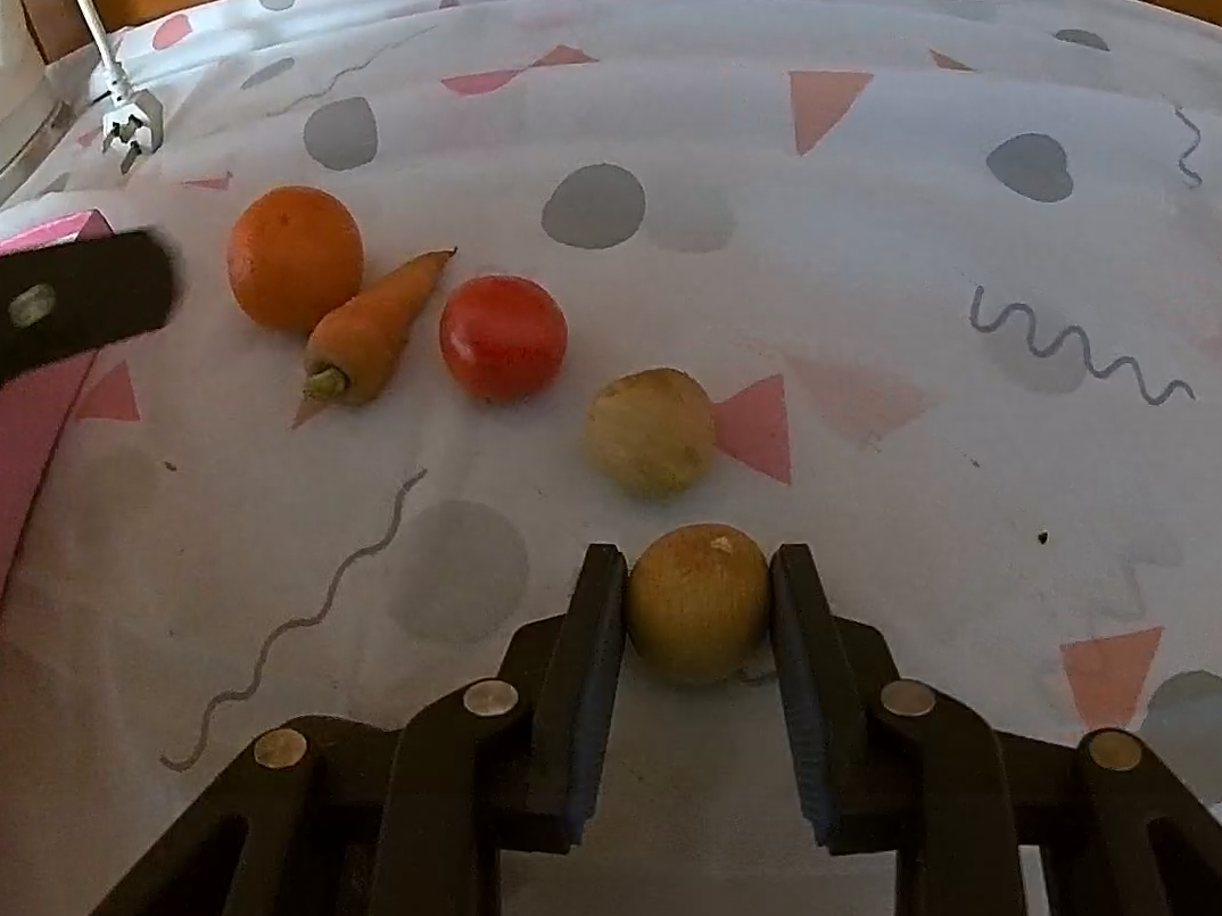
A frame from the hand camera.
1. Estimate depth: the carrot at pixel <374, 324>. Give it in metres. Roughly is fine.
0.16 metres.
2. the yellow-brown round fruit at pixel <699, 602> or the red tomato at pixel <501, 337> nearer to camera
The yellow-brown round fruit.
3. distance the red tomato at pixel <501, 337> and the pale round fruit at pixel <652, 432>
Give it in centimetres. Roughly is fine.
4 centimetres.
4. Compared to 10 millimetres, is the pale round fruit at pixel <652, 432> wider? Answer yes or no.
Yes.
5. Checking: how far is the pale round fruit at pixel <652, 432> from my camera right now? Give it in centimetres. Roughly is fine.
13 centimetres.
